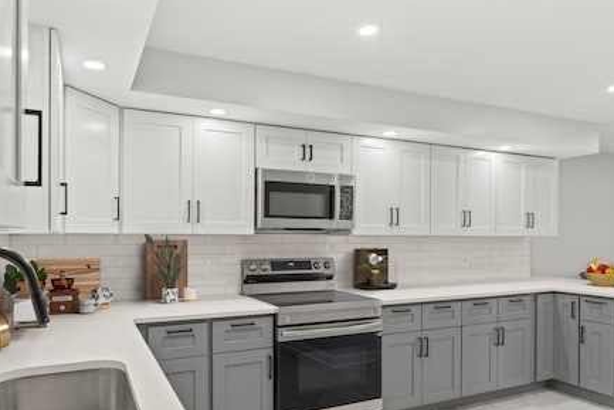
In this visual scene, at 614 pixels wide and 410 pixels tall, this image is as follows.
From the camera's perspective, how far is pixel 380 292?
3.52 metres

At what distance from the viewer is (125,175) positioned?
2.72 metres

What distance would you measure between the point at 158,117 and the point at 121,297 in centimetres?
126

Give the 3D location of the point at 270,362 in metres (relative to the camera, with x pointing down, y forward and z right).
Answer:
(1.00, 2.69, -0.24)

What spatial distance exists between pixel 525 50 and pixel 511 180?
6.17 ft

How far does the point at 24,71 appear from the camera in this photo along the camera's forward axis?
0.59 m

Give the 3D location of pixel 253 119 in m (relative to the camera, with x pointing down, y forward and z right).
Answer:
(-0.59, 3.11, -0.39)

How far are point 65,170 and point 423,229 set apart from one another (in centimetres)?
284

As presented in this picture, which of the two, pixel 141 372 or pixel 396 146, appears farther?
pixel 396 146

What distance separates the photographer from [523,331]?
3912mm

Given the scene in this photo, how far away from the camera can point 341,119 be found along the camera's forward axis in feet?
10.5

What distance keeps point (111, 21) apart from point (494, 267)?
14.2 feet

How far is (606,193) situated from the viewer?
6051 millimetres

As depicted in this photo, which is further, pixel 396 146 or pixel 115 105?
pixel 396 146

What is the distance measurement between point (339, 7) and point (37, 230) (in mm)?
1776

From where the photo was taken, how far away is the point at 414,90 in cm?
350

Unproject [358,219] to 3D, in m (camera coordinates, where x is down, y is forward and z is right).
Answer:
(0.12, 3.56, 0.40)

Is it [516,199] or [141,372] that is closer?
[141,372]

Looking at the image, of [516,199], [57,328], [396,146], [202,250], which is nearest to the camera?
[57,328]

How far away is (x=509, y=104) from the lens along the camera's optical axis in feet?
12.9

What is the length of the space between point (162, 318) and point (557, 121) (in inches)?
157

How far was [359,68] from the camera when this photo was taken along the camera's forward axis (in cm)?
305

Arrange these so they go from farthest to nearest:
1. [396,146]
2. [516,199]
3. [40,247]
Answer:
[516,199] > [396,146] > [40,247]
